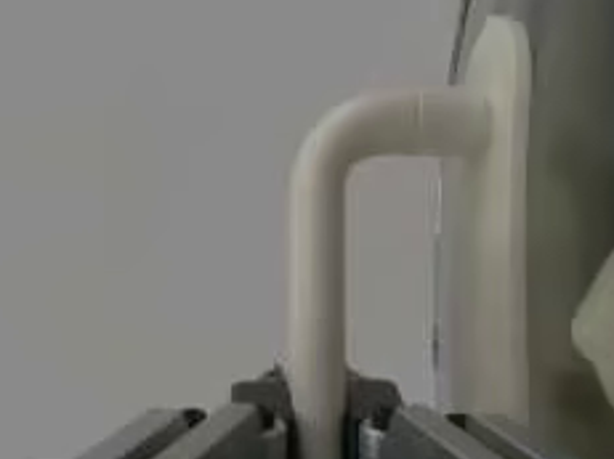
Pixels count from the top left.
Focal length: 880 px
> More than 1 m between the camera and the spot at (99, 1)? Write 1 for yes and 0 for no.
0
> Could you estimate how far the spot at (299, 62) is from the camera? [metres]
Estimated at 0.531 m.
> How far into the scene is the spot at (123, 205), counting from the camera? [metres]
Roughly 0.527 m.
